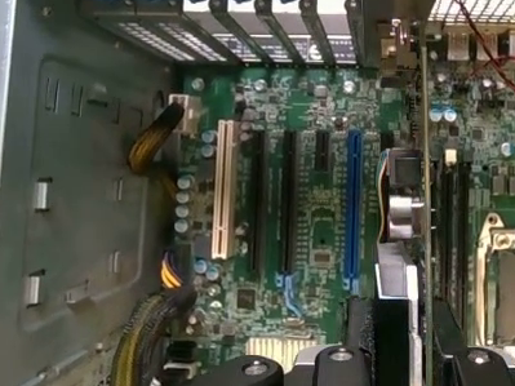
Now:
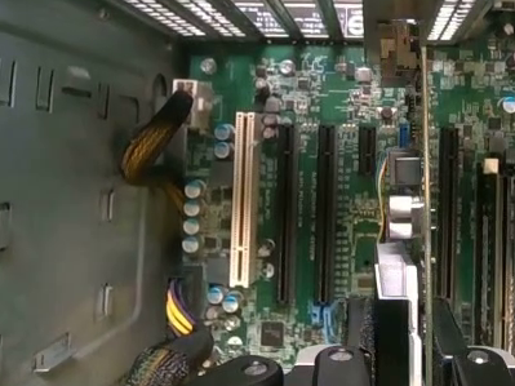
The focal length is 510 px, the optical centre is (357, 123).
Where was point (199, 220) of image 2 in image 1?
[188, 206]
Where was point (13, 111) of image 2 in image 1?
[56, 115]
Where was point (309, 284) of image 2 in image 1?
[275, 259]
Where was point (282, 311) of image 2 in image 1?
[253, 280]
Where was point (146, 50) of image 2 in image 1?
[149, 72]
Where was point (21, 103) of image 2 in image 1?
[61, 110]
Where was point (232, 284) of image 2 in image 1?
[214, 257]
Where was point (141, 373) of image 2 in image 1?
[141, 311]
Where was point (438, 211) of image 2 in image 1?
[378, 199]
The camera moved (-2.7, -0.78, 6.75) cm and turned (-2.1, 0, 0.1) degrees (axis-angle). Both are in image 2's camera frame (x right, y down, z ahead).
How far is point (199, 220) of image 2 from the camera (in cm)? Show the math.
Same point in image 1: (188, 206)
Lens distortion: small
Without the rotation = (188, 206) rotated by (2.1, 0, -0.1) degrees = (189, 187)
Disparity in y = 187 − 220 = -33 px
Pixels from centre = 187 − 123 = 64 px
Depth = (focal length × move down − pixels from centre × move ahead) ÷ disparity = (510 × (-0.78) − 64 × 6.75) ÷ (-33) = (-397.8 − 432) ÷ (-33) = -829.8 ÷ (-33) = 25.1 cm
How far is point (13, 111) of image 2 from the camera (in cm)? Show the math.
Same point in image 1: (56, 115)
Lens distortion: small
Without the rotation = (56, 115) rotated by (2.1, 0, -0.1) degrees = (56, 97)
Disparity in x = 56 − 13 = 43 px
Pixels from centre = 56 − 357 = -301 px
Depth = (focal length × move right − pixels from centre × move ahead) ÷ disparity = (510 × (-2.7) − (-301) × 6.75) ÷ 43 = (-1377 − (-2031.75)) ÷ 43 = 654.75 ÷ 43 = 15.2 cm
